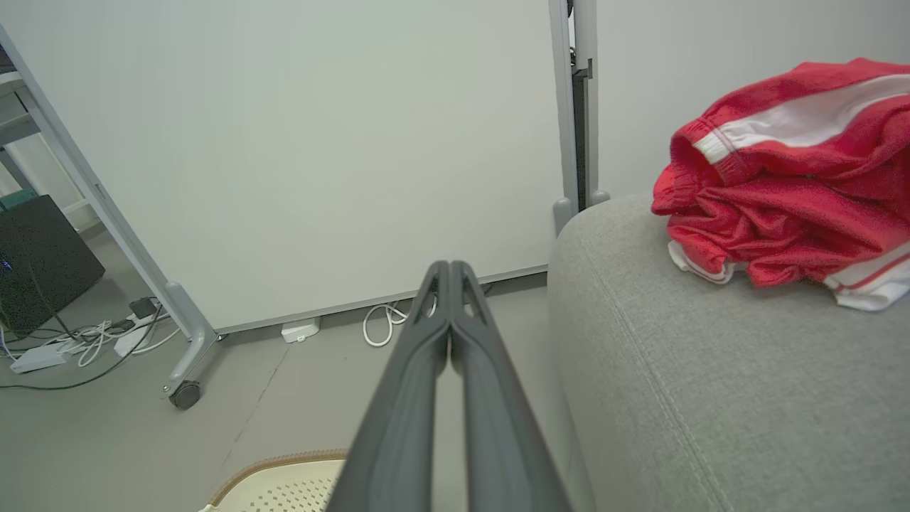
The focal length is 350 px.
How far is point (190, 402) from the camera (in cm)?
81.6
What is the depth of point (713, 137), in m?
0.24
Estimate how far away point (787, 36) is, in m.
0.59
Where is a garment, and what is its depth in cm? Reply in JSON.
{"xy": [782, 189], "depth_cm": 23.0}
